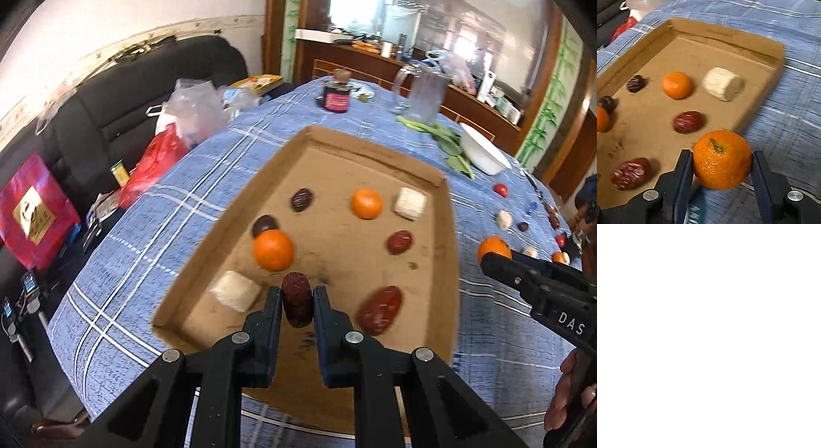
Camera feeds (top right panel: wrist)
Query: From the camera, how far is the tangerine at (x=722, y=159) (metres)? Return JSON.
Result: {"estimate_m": 0.102}
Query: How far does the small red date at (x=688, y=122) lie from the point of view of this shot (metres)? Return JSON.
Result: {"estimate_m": 0.207}
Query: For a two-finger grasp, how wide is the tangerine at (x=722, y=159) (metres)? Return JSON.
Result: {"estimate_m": 0.031}
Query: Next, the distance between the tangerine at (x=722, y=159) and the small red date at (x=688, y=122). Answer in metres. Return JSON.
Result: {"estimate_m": 0.110}
